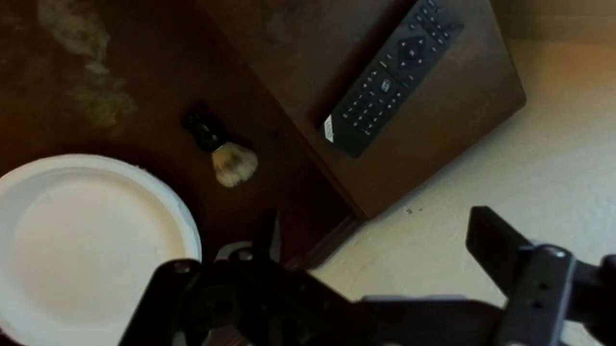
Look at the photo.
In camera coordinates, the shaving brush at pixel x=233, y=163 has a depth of 17.5in.
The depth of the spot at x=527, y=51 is 20.3in.
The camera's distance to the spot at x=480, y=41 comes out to 14.4in.
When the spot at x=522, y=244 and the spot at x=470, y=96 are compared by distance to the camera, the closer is the spot at x=522, y=244.
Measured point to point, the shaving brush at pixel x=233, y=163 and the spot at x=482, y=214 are 13.5in apart.
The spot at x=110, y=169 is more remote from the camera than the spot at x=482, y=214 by 10.6in.
